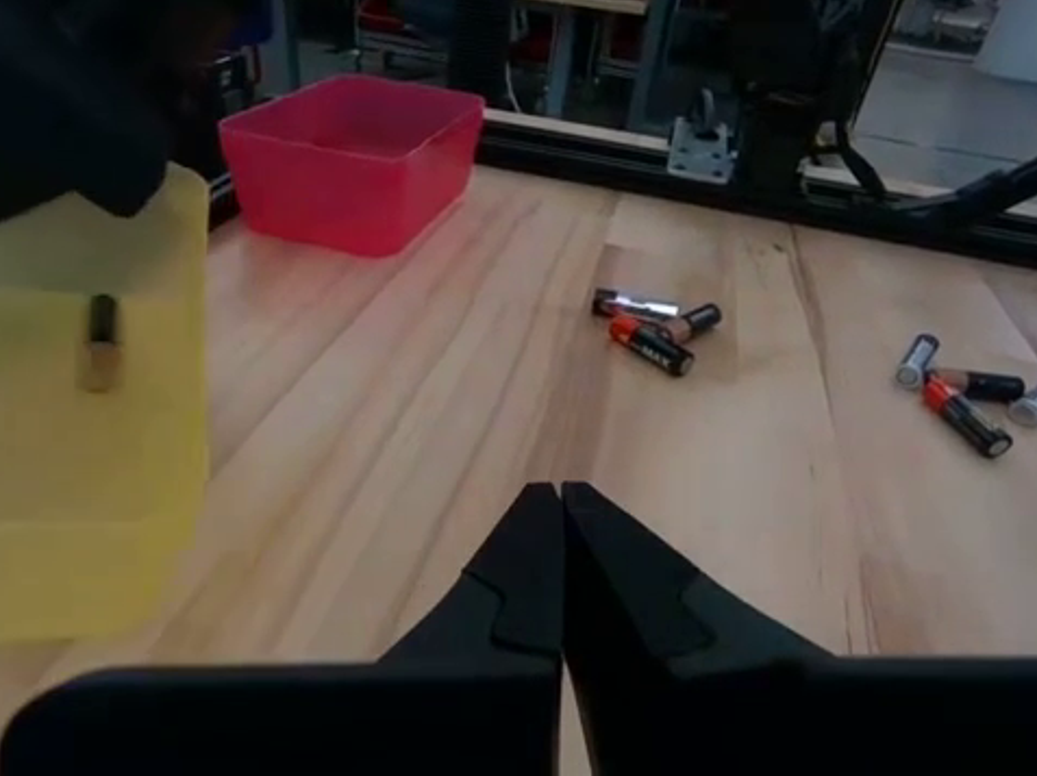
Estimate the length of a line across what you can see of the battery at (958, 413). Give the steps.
Physical size ≈ 4.9 cm
Endpoints: (926, 385), (1003, 452)
Size in pixels = √((1003 − 926)² + (452 − 385)²) = 102 px
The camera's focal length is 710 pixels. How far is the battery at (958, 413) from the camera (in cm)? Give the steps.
Distance from the camera = focal length × physical size / size in pixels = 710 × 4.9 / 102 = 34.1 cm
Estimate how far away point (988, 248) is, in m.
0.548
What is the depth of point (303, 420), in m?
0.314
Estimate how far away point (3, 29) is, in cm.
18.8
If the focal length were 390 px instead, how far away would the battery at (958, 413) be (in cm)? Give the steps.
Distance from the camera = focal length × physical size / size in pixels = 390 × 4.9 / 102 = 18.7 cm
